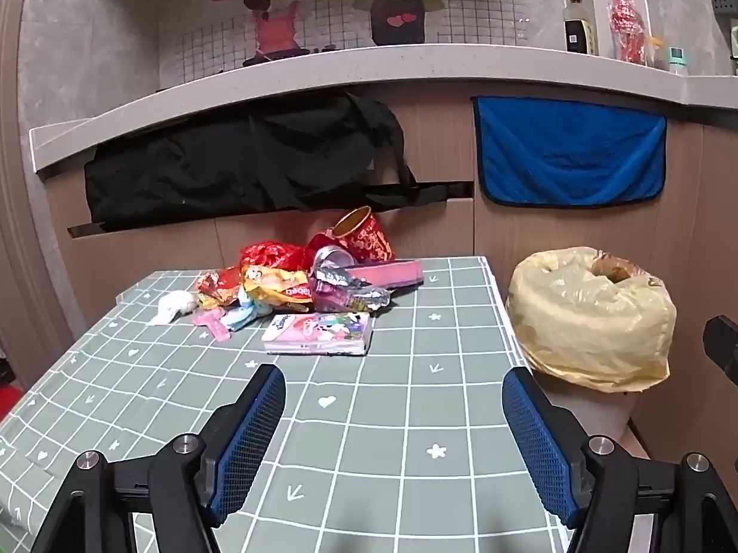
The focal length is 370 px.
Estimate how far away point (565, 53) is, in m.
0.434
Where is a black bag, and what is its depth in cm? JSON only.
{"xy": [249, 162], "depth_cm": 52.6}
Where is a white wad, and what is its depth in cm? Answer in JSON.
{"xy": [174, 305], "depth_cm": 45.7}
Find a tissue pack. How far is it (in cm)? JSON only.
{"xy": [320, 334], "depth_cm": 36.7}
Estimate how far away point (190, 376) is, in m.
0.340
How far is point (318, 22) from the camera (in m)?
0.916
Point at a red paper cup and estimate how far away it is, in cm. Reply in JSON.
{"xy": [365, 236], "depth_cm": 49.8}
